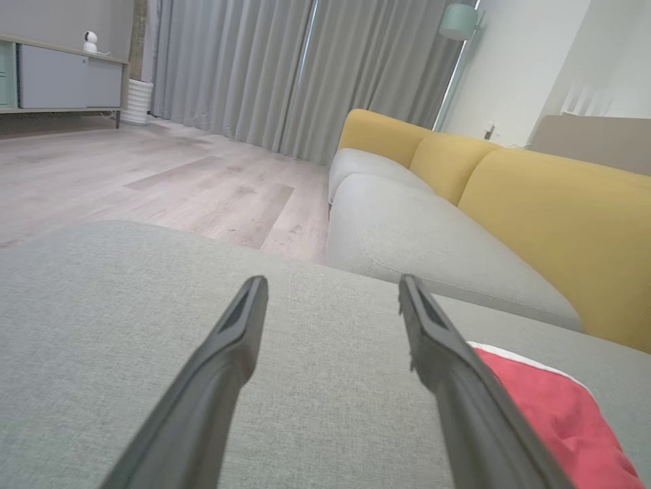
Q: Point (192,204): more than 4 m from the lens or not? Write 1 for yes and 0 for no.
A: 0
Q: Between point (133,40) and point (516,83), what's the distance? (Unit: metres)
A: The estimated distance from point (516,83) to point (133,40) is 3.05 m.
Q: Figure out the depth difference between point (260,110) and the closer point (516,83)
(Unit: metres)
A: The range offset of point (260,110) beyond point (516,83) is 1.52 m.
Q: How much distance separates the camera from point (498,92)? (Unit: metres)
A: Measured from the camera, point (498,92) is 2.34 m away.
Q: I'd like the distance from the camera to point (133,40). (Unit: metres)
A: Point (133,40) appears at a camera distance of 2.86 m.
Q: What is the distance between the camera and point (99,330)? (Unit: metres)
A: Along the camera's viewing axis, point (99,330) is 0.27 m out.
